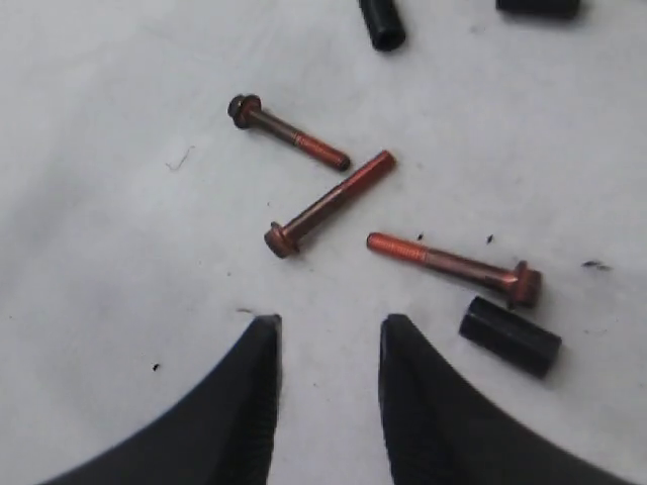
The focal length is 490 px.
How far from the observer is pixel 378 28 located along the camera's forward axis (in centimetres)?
24.4

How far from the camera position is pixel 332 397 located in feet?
0.717

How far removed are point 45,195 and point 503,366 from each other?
286 millimetres

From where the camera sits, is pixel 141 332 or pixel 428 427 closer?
pixel 428 427

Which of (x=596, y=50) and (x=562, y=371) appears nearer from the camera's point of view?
(x=562, y=371)

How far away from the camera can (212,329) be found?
24.9cm

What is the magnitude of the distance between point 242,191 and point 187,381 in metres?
0.100

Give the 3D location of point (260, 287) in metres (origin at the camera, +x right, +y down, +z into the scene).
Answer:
(-0.033, 0.033, 0.245)

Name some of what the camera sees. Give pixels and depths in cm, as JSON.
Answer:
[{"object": "bolt", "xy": [455, 265], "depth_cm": 20.3}]

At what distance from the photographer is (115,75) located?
0.322m

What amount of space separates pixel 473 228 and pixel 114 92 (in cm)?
24.0

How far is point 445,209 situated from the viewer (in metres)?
0.221

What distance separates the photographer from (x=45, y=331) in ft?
0.949

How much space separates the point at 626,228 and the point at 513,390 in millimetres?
76

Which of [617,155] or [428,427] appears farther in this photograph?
[617,155]

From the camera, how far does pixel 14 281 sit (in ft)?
1.013

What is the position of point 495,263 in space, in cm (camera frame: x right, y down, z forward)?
(7.0, 1.8, 20.7)

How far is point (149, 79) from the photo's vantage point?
1.019 feet
